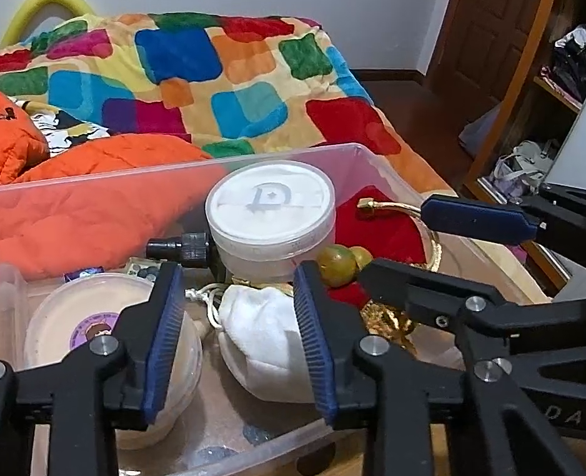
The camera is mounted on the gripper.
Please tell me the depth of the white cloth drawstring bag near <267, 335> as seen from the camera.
Its depth is about 14.8 cm.

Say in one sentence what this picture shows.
A black gripper is held over an open container of small items, including round white-topped things and cloth pouches, with a colourful patchwork-patterned fabric behind it.

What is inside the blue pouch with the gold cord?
The pouch by the gold cord is red, not blue, and its contents can't be seen.

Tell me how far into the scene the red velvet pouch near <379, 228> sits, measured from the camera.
Depth: 20.1 cm.

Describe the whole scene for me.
An open container with pale edges holds two round white-topped items, a white cloth bag, a red pouch and a few other small things. Black gripper parts reach in from the bottom and right. Behind the container is fabric in a multicoloured patchwork pattern, with a dark floor and part of a shelf at the upper right.

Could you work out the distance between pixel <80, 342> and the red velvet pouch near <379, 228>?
Roughly 15.2 cm in a straight line.

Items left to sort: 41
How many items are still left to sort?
41 items

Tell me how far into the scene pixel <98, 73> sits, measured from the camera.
The camera is 57.9 cm from pixel <98, 73>.

